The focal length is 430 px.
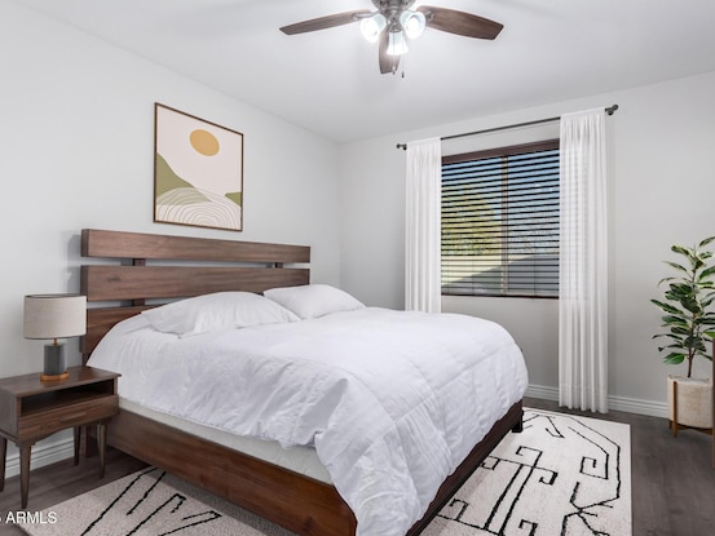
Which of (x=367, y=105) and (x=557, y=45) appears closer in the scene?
(x=557, y=45)

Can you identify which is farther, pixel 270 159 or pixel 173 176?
pixel 270 159

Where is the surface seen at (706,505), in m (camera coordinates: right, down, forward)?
(1.68, 1.14, 1.97)

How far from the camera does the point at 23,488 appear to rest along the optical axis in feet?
6.85

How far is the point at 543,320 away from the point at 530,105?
1.93 metres

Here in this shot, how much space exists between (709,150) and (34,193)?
4528 mm

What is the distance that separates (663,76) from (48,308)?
432 cm

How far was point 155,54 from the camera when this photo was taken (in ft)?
9.99

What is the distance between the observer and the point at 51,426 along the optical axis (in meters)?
2.17

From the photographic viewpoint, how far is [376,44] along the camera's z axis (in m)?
2.81

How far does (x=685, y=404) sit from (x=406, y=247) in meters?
2.55

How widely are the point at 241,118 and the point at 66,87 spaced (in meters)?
1.36

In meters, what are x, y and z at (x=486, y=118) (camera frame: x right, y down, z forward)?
(1.25, -1.44, 4.04)

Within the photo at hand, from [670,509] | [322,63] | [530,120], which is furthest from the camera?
[530,120]

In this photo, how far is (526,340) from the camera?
3816mm

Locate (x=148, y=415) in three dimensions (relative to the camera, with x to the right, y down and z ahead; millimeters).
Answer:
(-1092, 772, 2300)

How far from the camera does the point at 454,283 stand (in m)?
4.27

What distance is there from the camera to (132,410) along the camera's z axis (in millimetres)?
2379

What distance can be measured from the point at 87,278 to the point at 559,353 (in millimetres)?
3546

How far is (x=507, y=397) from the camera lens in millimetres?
2443

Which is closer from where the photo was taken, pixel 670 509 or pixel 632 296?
pixel 670 509

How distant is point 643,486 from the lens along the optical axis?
2156 millimetres

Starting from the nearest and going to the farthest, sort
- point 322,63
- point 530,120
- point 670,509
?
1. point 670,509
2. point 322,63
3. point 530,120
